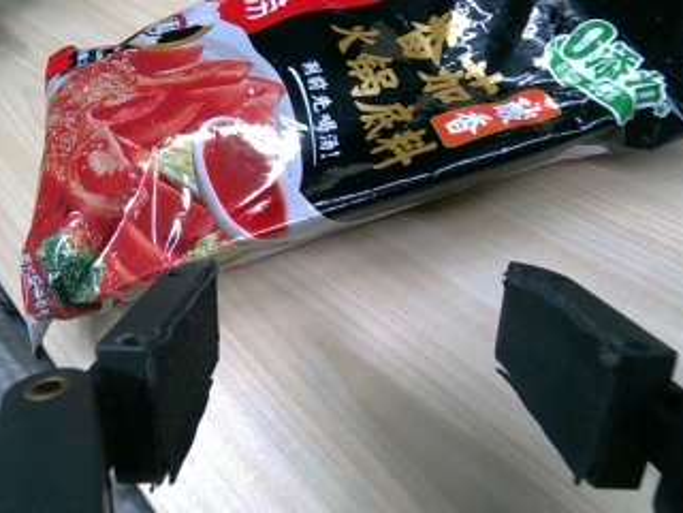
I want to know how far point (109, 372) is from the camera. Around 6.4 cm
what is distance of the packet at (310, 129) to the camera Around 14.4 cm
Identify whichever of point (583, 368) and point (568, 43) lies farther from the camera. Point (568, 43)
which of point (60, 127) and point (609, 372) does the camera see from farther away Point (60, 127)
What's the range from the camera to point (395, 266)? Around 14.9 cm
I'm checking: point (372, 293) further than 35 cm from the camera? (Y/N) N
How far is point (395, 266) from the packet at (310, 129)? Around 5.1 cm
